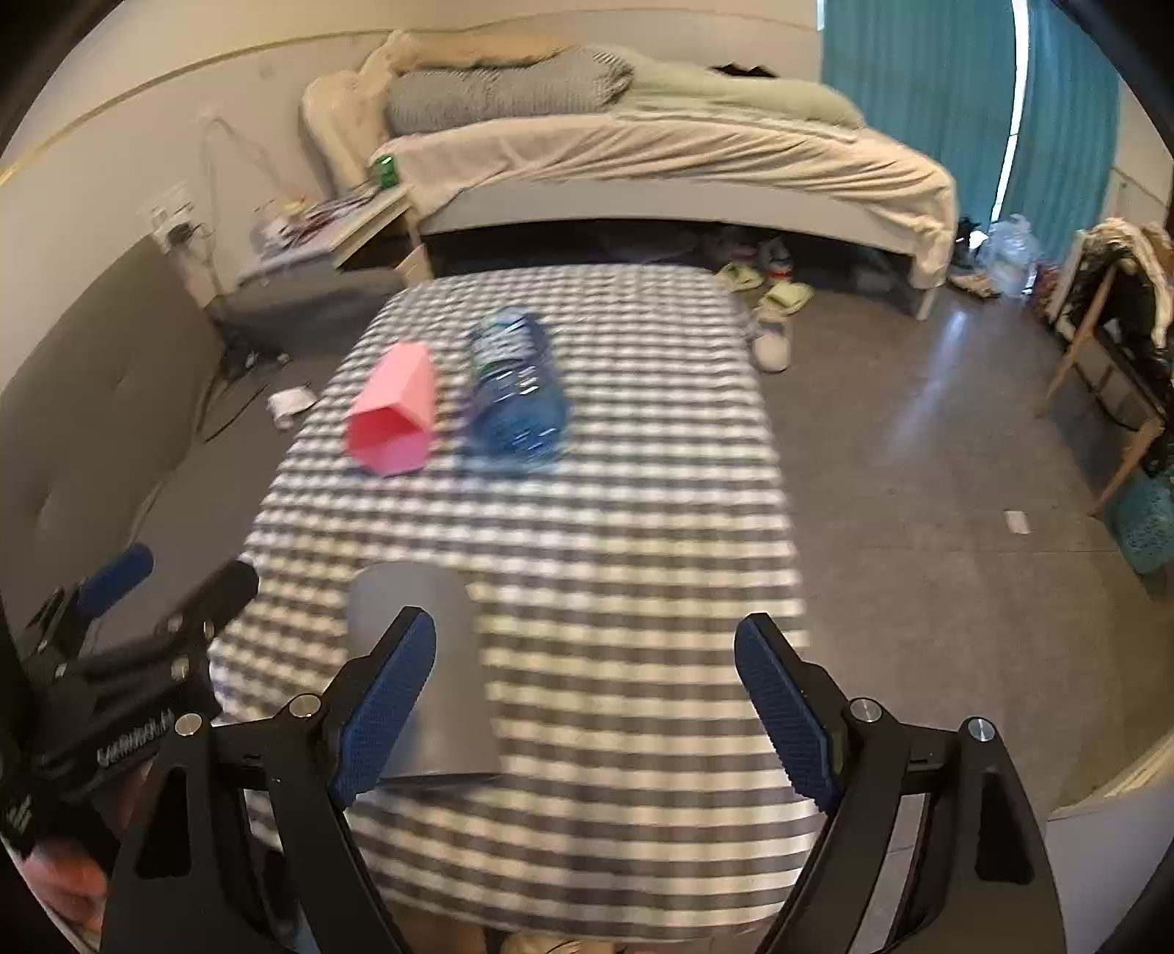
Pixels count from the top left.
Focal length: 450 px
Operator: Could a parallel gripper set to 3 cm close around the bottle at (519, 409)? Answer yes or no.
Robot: no
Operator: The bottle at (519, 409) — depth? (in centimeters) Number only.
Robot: 27.1
